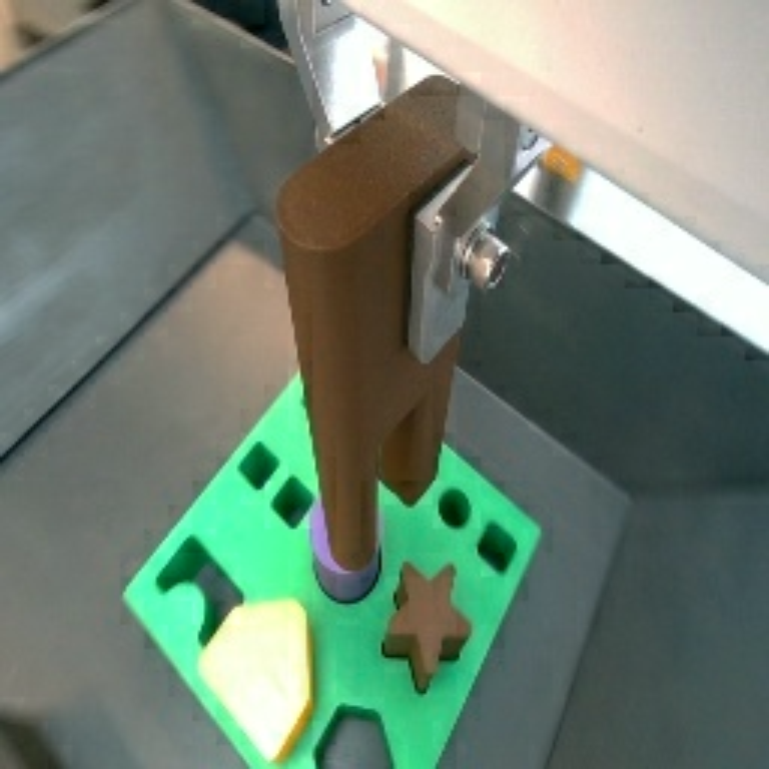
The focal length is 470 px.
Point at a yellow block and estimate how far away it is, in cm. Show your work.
Pixel: (256, 662)
Edge pixels: (205, 680), (310, 680)
Span in pixels = 310 − 205 = 105 px
Actual span ≈ 6.2 cm
Depth = focal length × actual span ÷ span in pixels = 470 × 6.2 ÷ 105 = 27.8 cm
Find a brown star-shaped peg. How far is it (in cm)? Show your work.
Pixel: (425, 629)
Edge pixels: (395, 618), (468, 637)
Span in pixels = √((468 − 395)² + (637 − 618)²) = 75 px
Actual span ≈ 4.6 cm
Depth = focal length × actual span ÷ span in pixels = 470 × 4.6 ÷ 75 = 28.8 cm
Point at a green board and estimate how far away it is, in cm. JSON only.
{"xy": [250, 521], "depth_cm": 37.0}
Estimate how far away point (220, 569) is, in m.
0.36
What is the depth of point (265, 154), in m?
0.54
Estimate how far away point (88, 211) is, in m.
0.48
